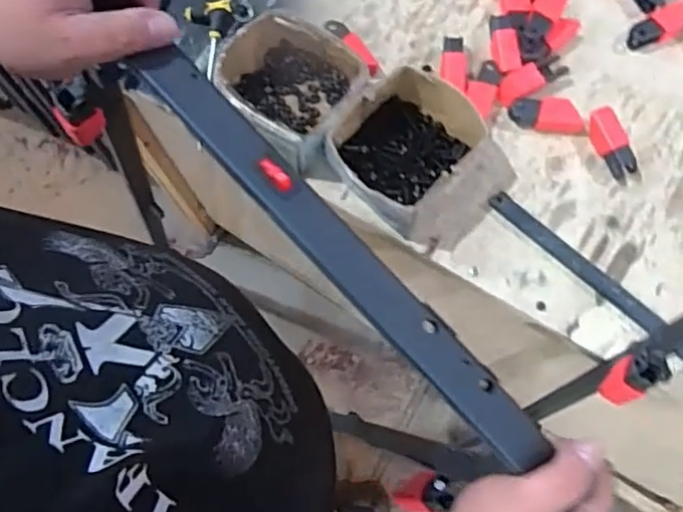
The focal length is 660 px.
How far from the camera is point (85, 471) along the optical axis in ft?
0.870

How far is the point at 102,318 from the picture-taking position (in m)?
0.345

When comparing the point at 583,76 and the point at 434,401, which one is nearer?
the point at 583,76

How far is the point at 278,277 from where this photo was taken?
1.479 m

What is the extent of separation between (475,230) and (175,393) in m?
0.501

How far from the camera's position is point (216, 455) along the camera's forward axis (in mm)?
330

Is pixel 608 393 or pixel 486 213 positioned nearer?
pixel 608 393

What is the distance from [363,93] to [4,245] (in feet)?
1.540

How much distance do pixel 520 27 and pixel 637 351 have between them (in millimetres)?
417

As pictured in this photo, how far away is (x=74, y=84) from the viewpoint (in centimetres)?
56.7

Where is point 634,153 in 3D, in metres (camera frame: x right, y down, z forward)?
(0.355, -0.125, 0.802)

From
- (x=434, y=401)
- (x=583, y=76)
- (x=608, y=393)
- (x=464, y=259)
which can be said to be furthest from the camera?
(x=434, y=401)

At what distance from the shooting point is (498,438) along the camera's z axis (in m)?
0.412

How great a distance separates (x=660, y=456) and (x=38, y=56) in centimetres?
107.2

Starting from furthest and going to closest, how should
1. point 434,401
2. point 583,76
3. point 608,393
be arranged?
point 434,401, point 583,76, point 608,393

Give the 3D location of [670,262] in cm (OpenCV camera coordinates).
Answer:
(38.3, 0.8, 77.1)

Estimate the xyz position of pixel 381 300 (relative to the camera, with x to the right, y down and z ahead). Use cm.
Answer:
(2.4, 2.8, 40.8)

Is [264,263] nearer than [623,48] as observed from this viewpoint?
No

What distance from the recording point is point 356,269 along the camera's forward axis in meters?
0.407

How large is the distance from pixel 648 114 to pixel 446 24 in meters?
0.275

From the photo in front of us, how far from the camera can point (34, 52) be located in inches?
15.16

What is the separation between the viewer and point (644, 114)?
2.667 ft

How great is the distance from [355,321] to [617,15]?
32.19 inches
